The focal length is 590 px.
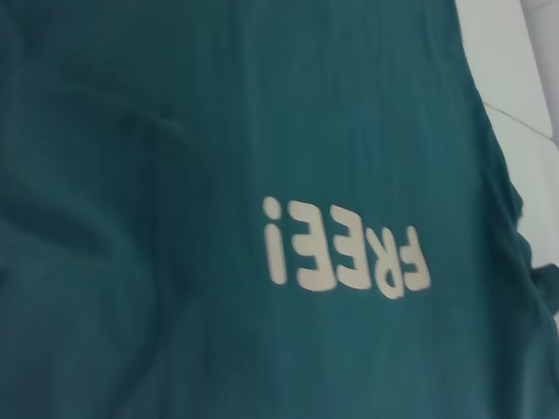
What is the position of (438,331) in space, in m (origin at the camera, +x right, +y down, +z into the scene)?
(0.115, 0.089, 0.429)

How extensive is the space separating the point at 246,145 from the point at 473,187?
288 mm

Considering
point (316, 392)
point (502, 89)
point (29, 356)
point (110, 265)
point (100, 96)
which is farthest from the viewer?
point (502, 89)

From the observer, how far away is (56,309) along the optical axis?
203mm

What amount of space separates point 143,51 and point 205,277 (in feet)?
0.385

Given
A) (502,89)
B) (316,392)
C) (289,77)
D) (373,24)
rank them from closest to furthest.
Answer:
(316,392) → (289,77) → (373,24) → (502,89)

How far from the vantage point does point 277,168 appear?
13.69 inches

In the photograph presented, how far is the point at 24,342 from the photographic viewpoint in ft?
0.623

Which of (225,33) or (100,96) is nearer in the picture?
(100,96)

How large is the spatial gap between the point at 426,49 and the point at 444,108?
0.059 metres

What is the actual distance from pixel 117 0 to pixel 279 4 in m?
0.135

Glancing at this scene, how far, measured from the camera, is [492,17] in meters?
0.729

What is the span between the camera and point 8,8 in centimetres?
24.5

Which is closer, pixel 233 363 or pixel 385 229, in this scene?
pixel 233 363

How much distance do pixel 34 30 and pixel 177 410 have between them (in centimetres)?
17.2

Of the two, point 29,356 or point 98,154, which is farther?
point 98,154

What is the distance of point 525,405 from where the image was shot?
0.451 m

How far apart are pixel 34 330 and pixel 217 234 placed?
0.118m

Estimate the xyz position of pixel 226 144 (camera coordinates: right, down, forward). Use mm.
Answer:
(-29, -35, 321)

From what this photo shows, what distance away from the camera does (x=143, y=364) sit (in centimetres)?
24.1

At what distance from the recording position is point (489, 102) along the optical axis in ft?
2.097

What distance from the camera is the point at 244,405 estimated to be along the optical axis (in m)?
0.279

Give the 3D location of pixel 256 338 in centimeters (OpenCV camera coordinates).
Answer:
(-1.1, 6.6, 29.7)
